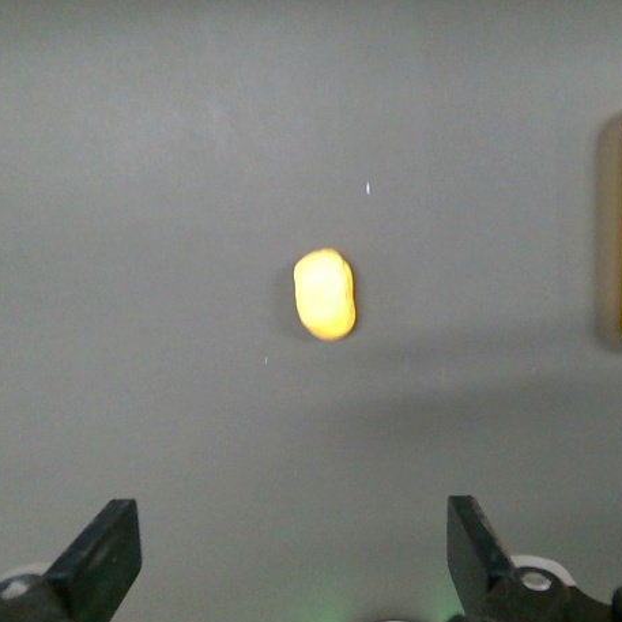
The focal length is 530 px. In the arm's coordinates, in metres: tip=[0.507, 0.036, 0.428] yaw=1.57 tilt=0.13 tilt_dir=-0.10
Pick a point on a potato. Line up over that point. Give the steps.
Potato: pixel (325, 294)
Where the gripper would land: (323, 309)
Gap right in the image ≈ 0.003 m
Gap up in the image ≈ 0.016 m
Image right, in the arm's axes = (cos(yaw), sin(yaw)) = (cos(1.57), sin(1.57)) = (0.001, 1.000)
Image up, in the arm's axes = (-sin(yaw), cos(yaw)) = (-1.000, 0.001)
Move = gap right × image right + gap up × image up = 0.003 × (0.001, 1.000) + 0.016 × (-1.000, 0.001) = (-0.016, 0.003) m
Target = tip + move = (0.507, 0.036) + (-0.016, 0.003) = (0.491, 0.039) m
Distance to move = √((-0.016)² + 0.003²) = 0.016 m
Lined up already (within 0.02 m)? 0.016 < 0.02, so yes
